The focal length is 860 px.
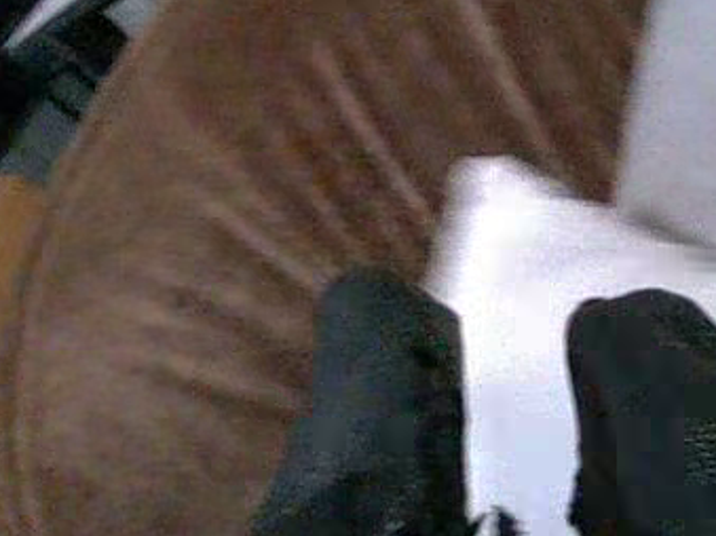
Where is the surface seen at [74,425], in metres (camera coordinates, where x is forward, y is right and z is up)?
(0.584, -0.182, -0.102)

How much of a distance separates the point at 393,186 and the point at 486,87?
3.66 inches

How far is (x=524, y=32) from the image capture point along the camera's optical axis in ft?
1.58

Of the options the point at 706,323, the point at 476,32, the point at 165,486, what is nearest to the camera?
the point at 706,323

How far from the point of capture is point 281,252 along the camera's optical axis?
0.59 m

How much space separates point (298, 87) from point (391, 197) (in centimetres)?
9.3

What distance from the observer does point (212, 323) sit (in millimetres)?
599

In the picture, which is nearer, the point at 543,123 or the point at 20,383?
the point at 543,123

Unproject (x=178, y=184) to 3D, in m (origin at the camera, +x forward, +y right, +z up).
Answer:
(0.596, -0.120, 0.057)

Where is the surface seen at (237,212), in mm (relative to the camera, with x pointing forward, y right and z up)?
(592, -80, 38)

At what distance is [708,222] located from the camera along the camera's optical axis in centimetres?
29.5

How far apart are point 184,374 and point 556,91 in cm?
30.9

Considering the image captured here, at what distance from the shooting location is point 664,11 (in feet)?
1.07

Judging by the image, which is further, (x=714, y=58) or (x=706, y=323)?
(x=714, y=58)

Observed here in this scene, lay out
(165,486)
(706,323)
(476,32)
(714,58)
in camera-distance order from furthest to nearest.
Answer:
(165,486) → (476,32) → (714,58) → (706,323)

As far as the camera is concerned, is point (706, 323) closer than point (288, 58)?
Yes

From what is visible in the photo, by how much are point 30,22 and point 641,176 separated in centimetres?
81.1

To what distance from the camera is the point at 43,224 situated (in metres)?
0.63

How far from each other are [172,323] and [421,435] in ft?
1.78

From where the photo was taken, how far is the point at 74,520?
57.8 centimetres

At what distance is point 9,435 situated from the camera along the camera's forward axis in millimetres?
594

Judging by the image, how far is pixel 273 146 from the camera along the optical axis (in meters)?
0.58

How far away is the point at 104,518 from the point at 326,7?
0.36m
